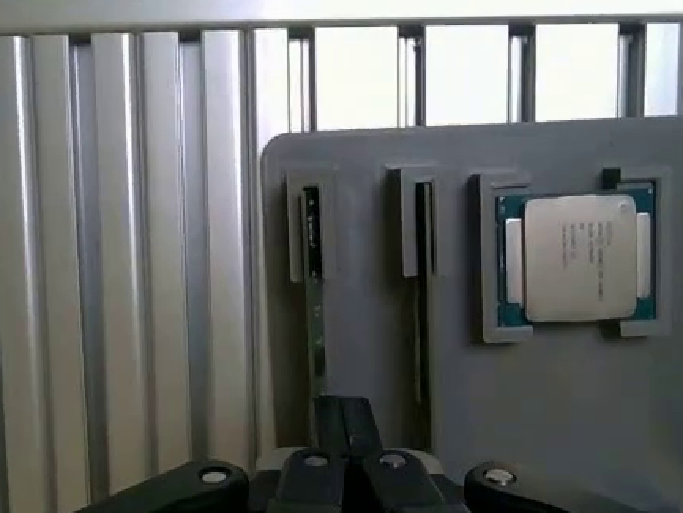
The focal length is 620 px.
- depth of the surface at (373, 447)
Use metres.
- Its depth is about 0.127 m.
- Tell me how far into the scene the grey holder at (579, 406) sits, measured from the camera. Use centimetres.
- Roughly 23.3 cm.
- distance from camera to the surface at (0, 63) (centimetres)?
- I'd say 21.8 cm.
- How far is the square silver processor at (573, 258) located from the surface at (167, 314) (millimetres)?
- My estimate is 145 mm.
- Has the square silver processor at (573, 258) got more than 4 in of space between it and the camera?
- yes
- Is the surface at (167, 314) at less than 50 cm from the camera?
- yes
